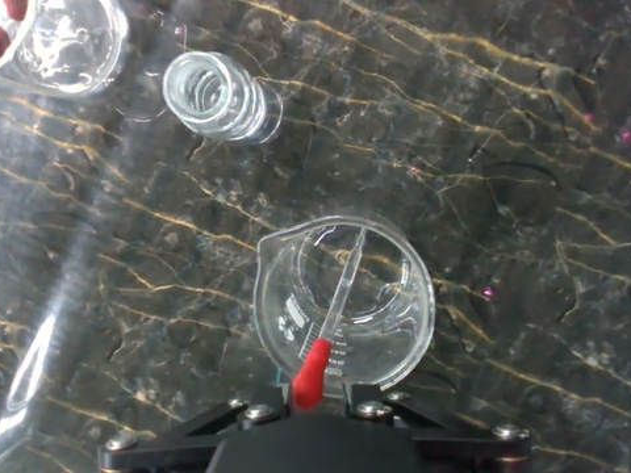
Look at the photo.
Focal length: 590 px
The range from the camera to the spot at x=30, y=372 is 0.412 meters.
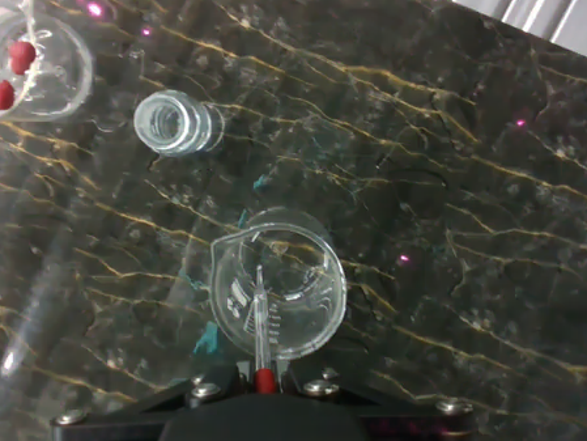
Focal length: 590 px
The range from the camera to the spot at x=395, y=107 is 0.453 meters.
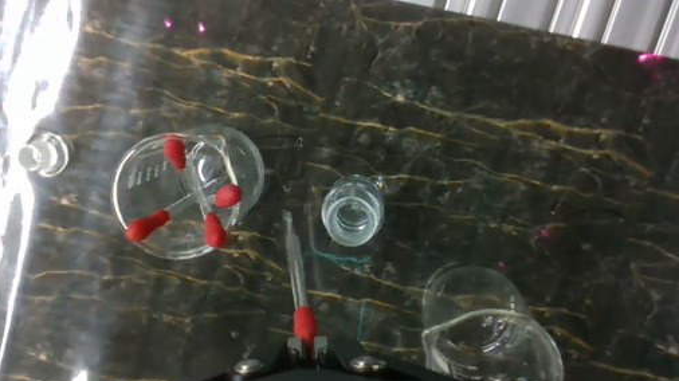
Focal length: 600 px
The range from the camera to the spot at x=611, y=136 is 0.468 meters.
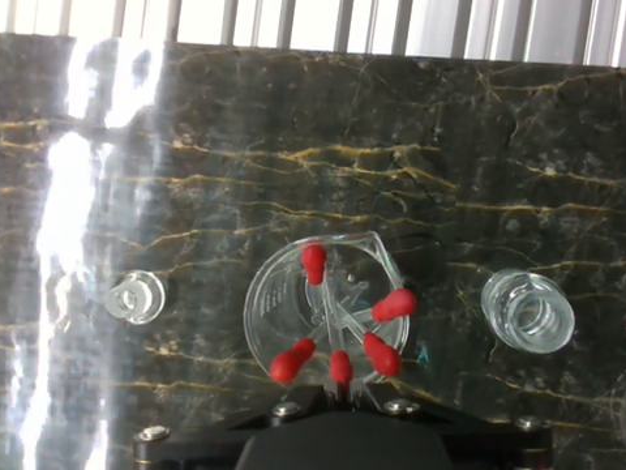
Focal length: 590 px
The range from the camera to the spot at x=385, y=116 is 0.399 meters.
